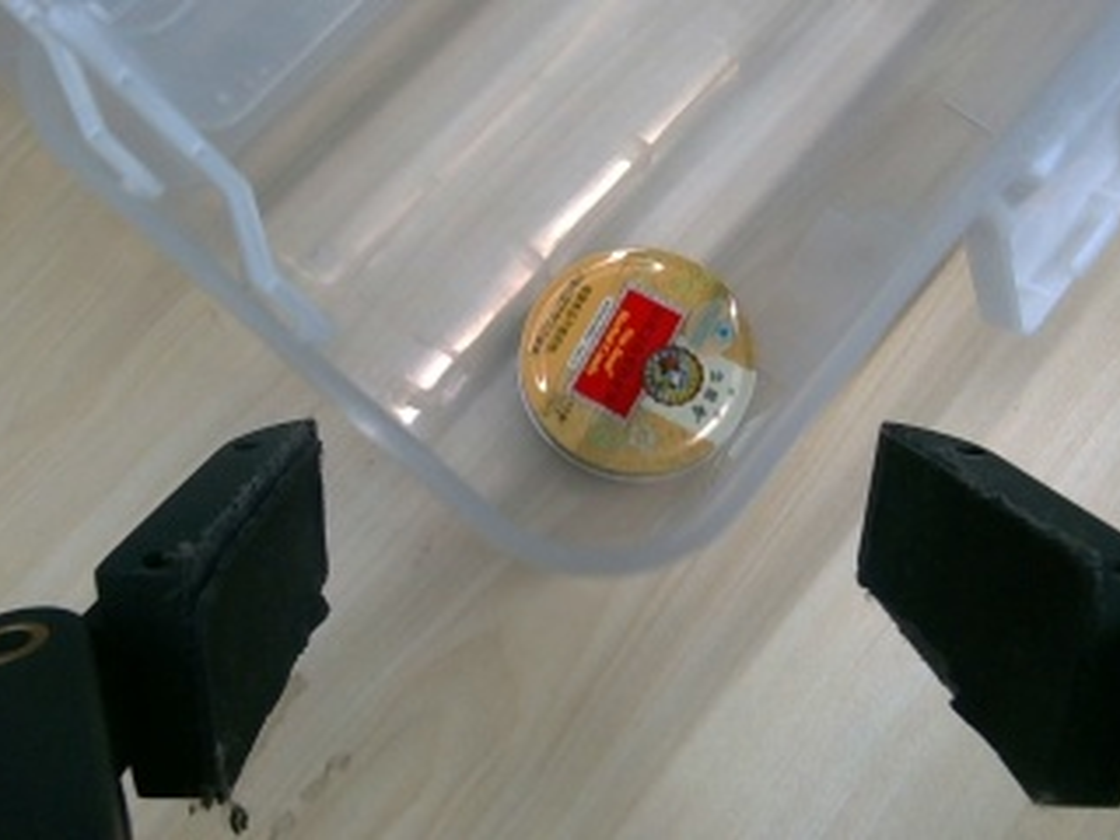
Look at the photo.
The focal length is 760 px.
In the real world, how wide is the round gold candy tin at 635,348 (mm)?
68 millimeters
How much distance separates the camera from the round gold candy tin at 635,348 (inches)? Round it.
9 inches
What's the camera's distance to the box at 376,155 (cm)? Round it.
27 centimeters
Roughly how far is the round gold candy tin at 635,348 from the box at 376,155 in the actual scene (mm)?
122 millimeters
